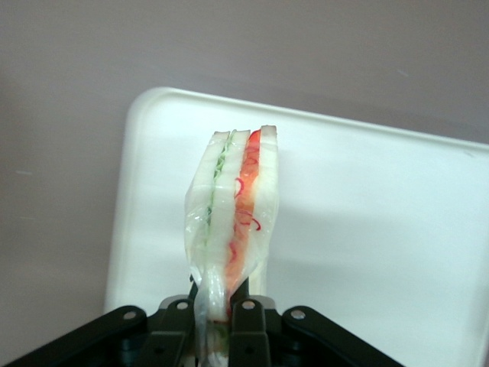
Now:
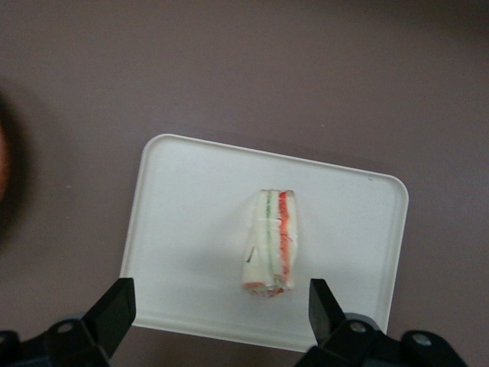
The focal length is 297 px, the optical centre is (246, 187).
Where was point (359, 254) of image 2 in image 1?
[444, 260]
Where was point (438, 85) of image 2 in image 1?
out of view
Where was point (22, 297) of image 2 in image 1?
out of view
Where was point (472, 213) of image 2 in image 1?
out of view
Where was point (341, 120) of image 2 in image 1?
[431, 63]
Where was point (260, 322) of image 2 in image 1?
hidden
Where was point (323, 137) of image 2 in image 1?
[402, 90]
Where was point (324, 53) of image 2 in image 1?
out of view
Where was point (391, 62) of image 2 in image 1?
out of view
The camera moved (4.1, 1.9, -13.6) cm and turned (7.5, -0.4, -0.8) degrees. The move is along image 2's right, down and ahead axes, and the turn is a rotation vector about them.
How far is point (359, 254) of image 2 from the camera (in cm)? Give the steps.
Same point in image 1: (444, 260)
Lens distortion: small
Without the rotation = (444, 260) rotated by (-7.5, 0.4, 0.8) degrees = (454, 306)
Shift in x = 454 - 359 = 95 px
Pixels from centre = 454 - 246 = 208 px
Depth = (focal length × move right - pixels from centre × move ahead) / shift = (297 × 4.1 - 208 × (-13.6)) / 95 = (1217.7 - (-2828.8)) / 95 = 4046.5 / 95 = 42.6 cm
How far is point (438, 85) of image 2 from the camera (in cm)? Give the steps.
Same point in image 1: out of view, so can't triangulate
Depth by eye ≈ 43.5 cm
